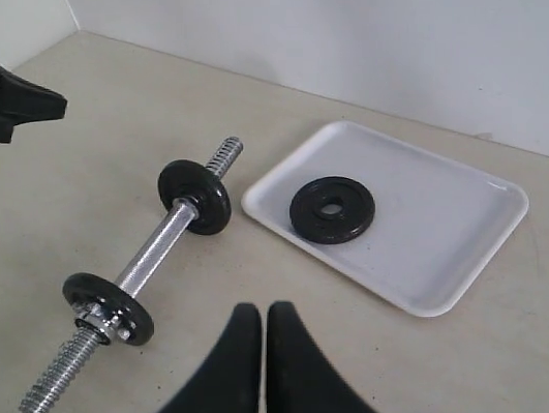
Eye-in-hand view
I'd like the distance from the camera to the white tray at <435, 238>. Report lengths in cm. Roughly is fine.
Roughly 52 centimeters.
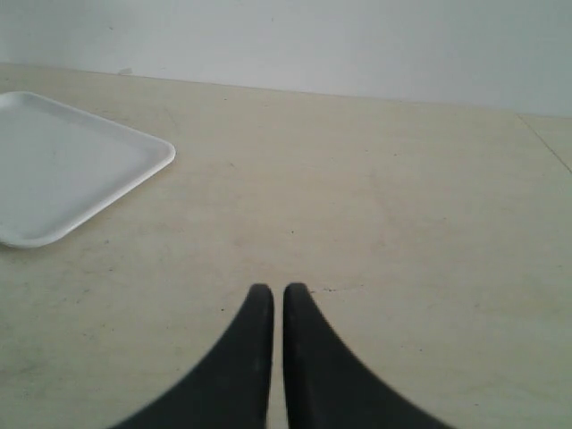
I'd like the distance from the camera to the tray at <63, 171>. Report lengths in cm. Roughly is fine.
Roughly 45 centimeters.
